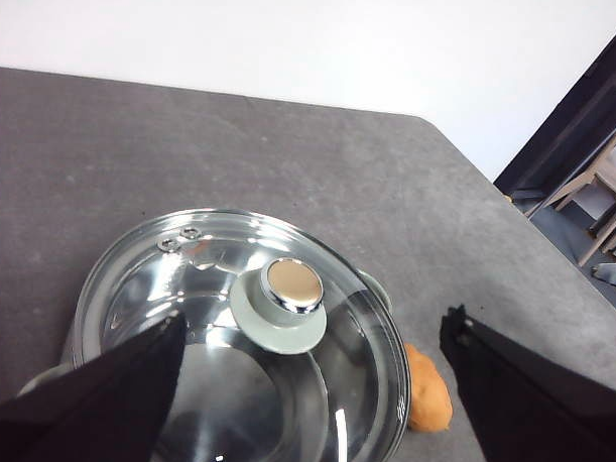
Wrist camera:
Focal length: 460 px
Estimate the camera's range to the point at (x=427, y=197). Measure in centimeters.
~87.8 cm

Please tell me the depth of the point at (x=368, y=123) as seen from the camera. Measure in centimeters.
~100.0 cm

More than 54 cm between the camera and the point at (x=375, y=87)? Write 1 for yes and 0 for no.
1

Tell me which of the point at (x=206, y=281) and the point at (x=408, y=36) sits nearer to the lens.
the point at (x=206, y=281)

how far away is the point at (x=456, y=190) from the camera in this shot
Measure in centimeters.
~95.0 cm

